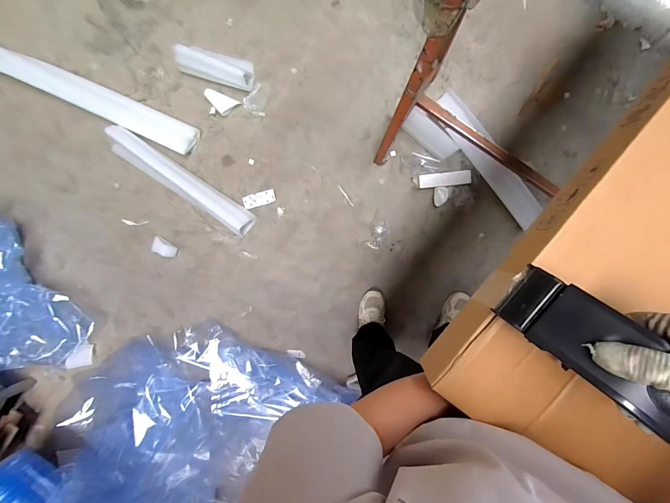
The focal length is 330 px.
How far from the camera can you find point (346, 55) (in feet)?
4.067

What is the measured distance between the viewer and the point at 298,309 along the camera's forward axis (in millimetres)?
1231

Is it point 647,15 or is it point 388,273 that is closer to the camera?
point 647,15

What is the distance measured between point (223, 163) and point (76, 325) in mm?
828

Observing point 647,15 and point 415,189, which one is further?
point 415,189

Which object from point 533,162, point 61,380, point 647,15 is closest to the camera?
point 647,15

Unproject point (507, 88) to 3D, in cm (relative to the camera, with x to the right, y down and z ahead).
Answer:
(63.0, -59.3, 117.4)

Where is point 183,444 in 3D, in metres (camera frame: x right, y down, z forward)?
(-0.591, 0.757, 1.286)

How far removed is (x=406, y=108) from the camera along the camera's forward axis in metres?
0.841

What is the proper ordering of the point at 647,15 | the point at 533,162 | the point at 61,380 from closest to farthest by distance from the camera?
the point at 647,15
the point at 533,162
the point at 61,380

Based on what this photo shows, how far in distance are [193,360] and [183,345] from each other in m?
0.071

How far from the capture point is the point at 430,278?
1.274 metres

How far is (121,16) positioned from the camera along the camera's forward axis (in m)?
1.295

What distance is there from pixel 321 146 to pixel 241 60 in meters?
0.437

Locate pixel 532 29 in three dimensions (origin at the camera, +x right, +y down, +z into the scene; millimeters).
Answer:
(742, -831, 1210)

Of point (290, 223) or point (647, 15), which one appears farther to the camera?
point (290, 223)

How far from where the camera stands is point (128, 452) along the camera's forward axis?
1.258m

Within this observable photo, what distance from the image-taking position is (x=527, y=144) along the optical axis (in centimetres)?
120.9

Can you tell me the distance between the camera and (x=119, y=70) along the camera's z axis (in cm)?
128.6

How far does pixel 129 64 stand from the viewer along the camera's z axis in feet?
4.151

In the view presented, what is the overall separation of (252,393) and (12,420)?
35.75 inches

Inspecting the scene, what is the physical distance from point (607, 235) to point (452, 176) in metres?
0.898

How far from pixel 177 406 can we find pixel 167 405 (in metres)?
0.040
